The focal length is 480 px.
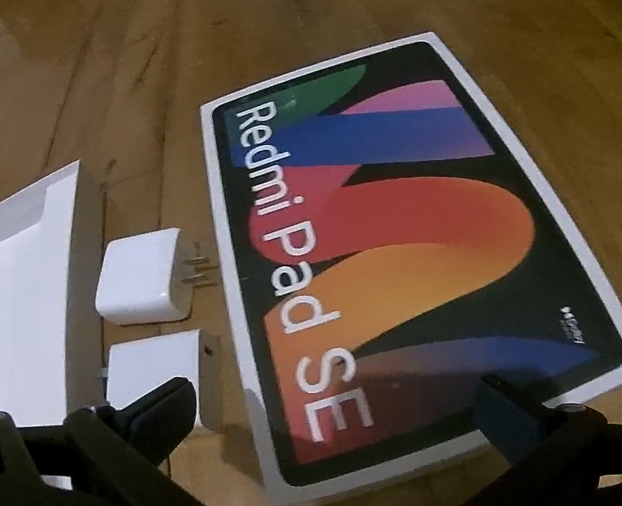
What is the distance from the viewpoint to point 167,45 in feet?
1.420

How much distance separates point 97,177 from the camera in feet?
1.150

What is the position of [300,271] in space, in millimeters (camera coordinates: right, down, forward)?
(-5, 9, 232)

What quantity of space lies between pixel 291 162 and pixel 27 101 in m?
0.390

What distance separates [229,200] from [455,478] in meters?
0.188

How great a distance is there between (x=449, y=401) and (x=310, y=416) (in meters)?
0.059

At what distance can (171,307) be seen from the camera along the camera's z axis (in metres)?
0.255

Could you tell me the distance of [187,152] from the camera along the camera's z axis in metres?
0.336

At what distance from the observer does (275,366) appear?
0.688 feet

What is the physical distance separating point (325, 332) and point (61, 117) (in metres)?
0.368

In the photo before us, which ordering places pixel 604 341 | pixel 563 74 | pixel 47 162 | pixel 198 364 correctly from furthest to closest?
pixel 47 162, pixel 563 74, pixel 198 364, pixel 604 341

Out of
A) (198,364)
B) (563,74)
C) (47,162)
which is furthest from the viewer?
(47,162)

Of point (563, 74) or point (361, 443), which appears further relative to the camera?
point (563, 74)

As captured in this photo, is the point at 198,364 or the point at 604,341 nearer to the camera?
the point at 604,341

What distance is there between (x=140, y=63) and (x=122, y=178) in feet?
0.525

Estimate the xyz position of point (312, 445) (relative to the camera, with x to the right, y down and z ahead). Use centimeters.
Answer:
(0.0, 8.0, 18.7)

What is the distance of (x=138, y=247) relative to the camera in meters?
0.273

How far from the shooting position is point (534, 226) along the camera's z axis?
0.707ft

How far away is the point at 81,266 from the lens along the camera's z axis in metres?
0.291

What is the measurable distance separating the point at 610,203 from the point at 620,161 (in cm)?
3.8

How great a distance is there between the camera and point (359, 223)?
0.781 feet

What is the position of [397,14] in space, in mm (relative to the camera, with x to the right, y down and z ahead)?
(73, -211, 379)

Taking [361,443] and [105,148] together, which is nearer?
[361,443]
